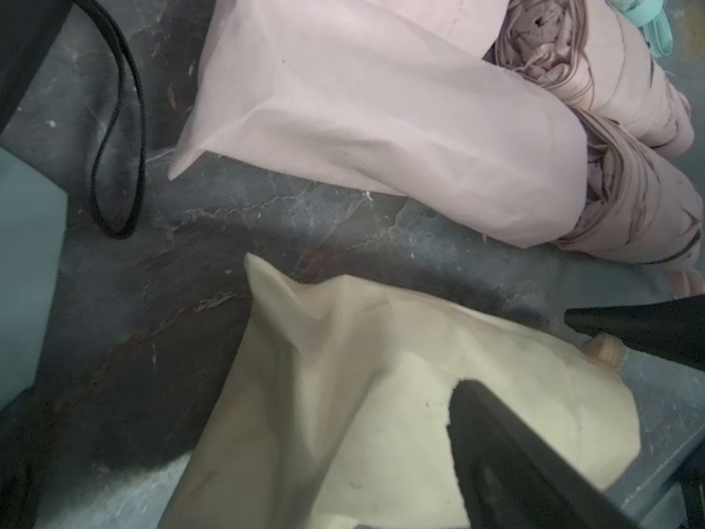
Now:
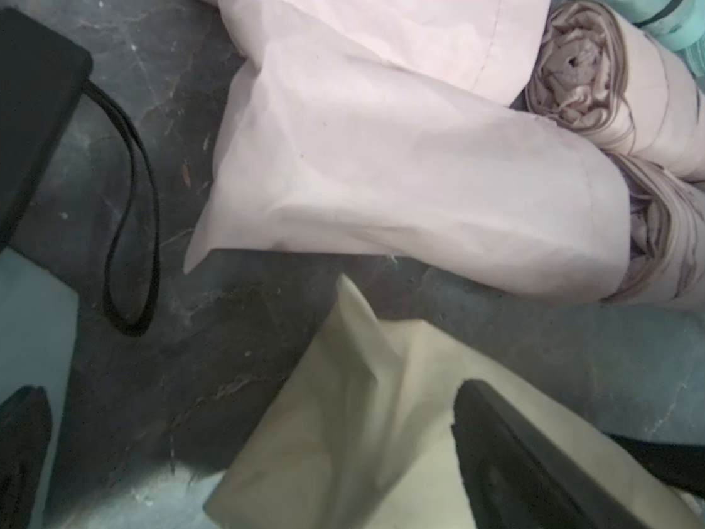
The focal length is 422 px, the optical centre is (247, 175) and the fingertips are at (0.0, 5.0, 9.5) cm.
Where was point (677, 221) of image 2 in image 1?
[629, 167]
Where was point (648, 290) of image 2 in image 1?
[603, 232]
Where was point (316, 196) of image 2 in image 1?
[296, 101]
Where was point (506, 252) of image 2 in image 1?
[473, 179]
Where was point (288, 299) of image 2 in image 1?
[268, 224]
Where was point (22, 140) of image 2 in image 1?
[15, 27]
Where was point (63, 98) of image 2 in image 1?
out of view
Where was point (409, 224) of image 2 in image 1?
[382, 139]
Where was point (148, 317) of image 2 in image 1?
[132, 226]
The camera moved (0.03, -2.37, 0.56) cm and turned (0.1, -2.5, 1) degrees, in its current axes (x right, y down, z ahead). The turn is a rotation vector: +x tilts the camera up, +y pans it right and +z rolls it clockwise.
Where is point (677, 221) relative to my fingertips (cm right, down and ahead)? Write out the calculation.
In image 1: (629, 167)
Lens distortion: small
Corrected for the turn = (629, 167) rotated by (-0.1, 2.5, -1) degrees = (664, 160)
Disparity in y = 160 − 221 = -61 px
Pixels from centre = 160 − 175 = -15 px
Depth = (focal length × move down − pixels from centre × move ahead) / disparity = (422 × (-2.37) − (-15) × 0.56) / (-61) = (-1000.14 − (-8.4)) / (-61) = -991.74 / (-61) = 16.3 cm
Right of the camera = (x − centre x) × depth / focal length = (677 − 247) × 16.3 / 422 = 16.6 cm
Down from the camera = (y − centre y) × depth / focal length = (221 − 175) × 16.3 / 422 = 1.8 cm
From the fingertips = (right, down, depth) − fingertips = (16.6, 1.8, 16.3) − (0.0, 5.0, 9.5) = (16.6, -3.2, 6.8) cm
Would the fingertips close on that exact spot? no
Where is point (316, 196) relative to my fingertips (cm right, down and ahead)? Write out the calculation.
In image 1: (296, 101)
Lens distortion: small
Corrected for the turn = (296, 101) rotated by (-0.1, 2.5, -1) degrees = (313, 100)
Disparity in y = 100 − 196 = -96 px
Pixels from centre = 100 − 175 = -75 px
Depth = (focal length × move down − pixels from centre × move ahead) / disparity = (422 × (-2.37) − (-75) × 0.56) / (-96) = (-1000.14 − (-42)) / (-96) = -958.14 / (-96) = 10.0 cm
Right of the camera = (x − centre x) × depth / focal length = (316 − 247) × 10.0 / 422 = 1.6 cm
Down from the camera = (y − centre y) × depth / focal length = (196 − 175) × 10.0 / 422 = 0.5 cm
From the fingertips = (right, down, depth) − fingertips = (1.6, 0.5, 10.0) − (0.0, 5.0, 9.5) = (1.6, -4.5, 0.5) cm
Would the fingertips close on that exact spot? no
